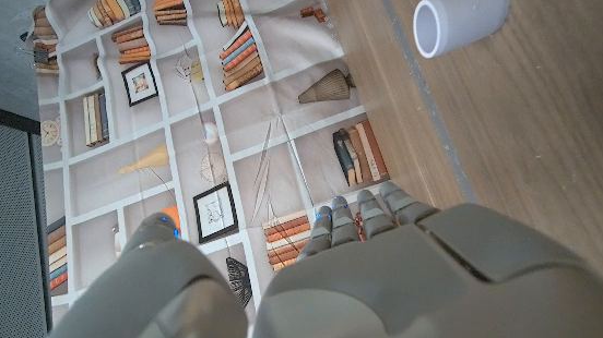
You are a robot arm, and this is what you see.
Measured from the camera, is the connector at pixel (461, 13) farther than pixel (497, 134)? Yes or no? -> no
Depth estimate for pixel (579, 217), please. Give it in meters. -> 0.140 m
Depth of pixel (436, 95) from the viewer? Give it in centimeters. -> 25.4 cm
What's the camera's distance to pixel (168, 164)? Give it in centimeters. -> 61.8 cm
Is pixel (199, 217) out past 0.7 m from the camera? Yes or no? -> no
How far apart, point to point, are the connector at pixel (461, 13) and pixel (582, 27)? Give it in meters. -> 0.055 m
